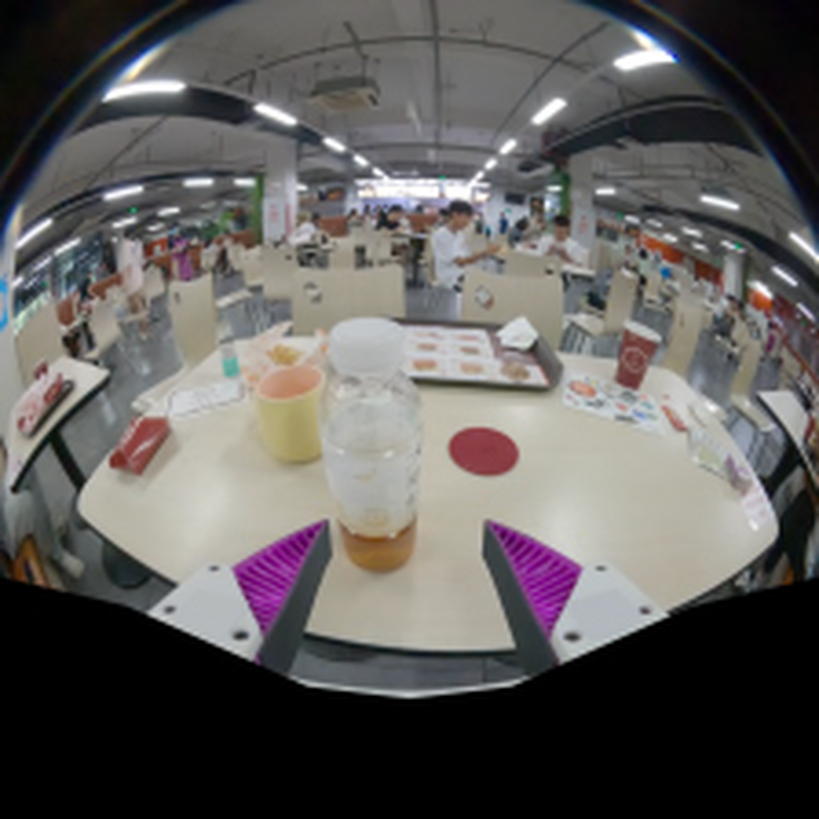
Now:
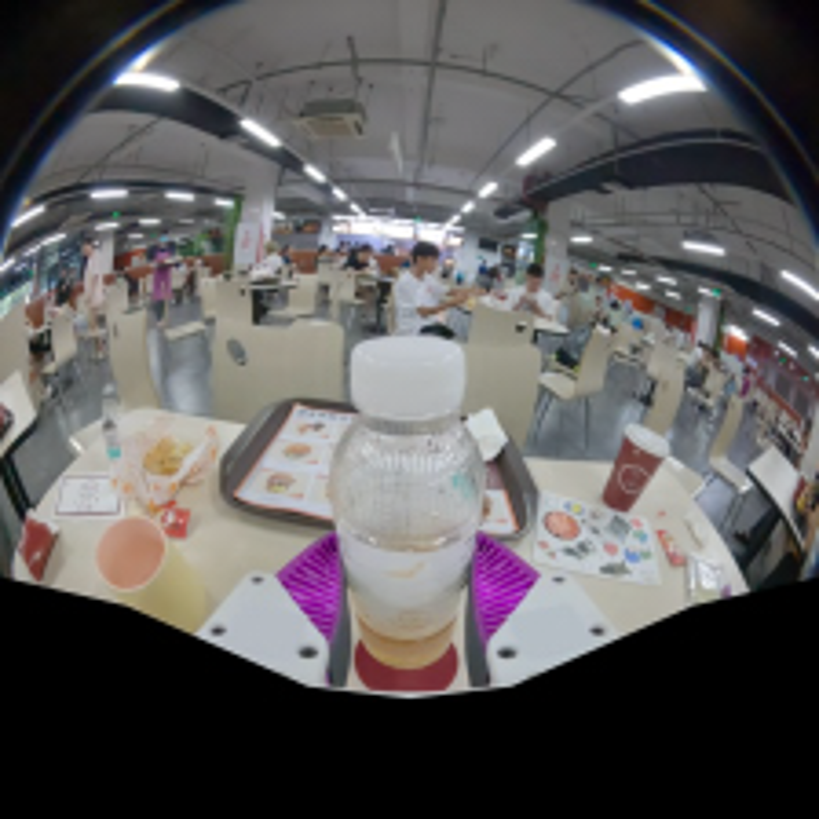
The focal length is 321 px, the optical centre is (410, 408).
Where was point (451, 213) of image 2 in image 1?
[475, 170]
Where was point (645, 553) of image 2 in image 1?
[651, 416]
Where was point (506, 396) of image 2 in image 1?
[538, 317]
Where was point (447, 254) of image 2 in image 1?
[477, 209]
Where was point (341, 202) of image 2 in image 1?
[364, 169]
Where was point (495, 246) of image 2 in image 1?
[522, 199]
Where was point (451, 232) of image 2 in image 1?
[477, 188]
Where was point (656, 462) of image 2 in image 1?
[653, 348]
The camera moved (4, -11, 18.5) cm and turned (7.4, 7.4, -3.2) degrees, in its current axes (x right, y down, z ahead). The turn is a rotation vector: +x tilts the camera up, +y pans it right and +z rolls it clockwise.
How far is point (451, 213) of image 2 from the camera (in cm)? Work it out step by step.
In image 1: (475, 170)
Lens distortion: too large to triangulate
Depth by eye ≈ 681.9 cm
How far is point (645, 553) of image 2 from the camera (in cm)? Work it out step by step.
In image 1: (651, 416)
Lens distortion: too large to triangulate
Depth by eye ≈ 32.8 cm
